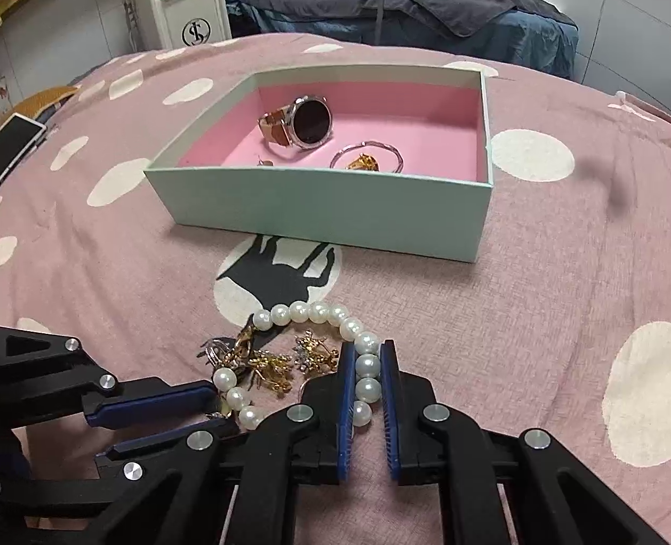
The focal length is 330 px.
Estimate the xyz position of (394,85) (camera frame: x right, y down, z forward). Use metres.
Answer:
(0.044, -0.148, 0.226)

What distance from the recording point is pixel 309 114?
0.718 feet

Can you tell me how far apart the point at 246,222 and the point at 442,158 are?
135 mm

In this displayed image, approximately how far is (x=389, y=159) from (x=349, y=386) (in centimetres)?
16.7

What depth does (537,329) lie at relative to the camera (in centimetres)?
12.2

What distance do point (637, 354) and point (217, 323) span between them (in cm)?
20.3

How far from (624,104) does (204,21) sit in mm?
1493

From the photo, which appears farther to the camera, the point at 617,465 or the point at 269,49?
the point at 269,49

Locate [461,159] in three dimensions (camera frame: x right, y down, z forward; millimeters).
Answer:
(84, -78, 202)

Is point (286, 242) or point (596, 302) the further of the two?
point (286, 242)

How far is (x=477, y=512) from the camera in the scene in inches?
1.79

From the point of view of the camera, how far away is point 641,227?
0.135 m

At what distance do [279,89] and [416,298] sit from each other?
0.226 metres

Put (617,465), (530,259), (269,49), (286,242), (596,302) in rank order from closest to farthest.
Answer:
(617,465), (596,302), (530,259), (286,242), (269,49)

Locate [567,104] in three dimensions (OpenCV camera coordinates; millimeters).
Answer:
(221, -165, 227)

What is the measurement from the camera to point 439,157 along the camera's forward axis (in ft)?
0.678

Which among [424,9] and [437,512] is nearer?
[437,512]

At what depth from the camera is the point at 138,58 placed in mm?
564

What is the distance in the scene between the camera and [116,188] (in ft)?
0.782

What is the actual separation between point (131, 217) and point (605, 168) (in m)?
0.358

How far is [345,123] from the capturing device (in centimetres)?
25.0

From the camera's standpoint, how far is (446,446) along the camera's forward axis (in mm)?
67

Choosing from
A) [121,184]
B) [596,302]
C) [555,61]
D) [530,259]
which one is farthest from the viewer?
[555,61]
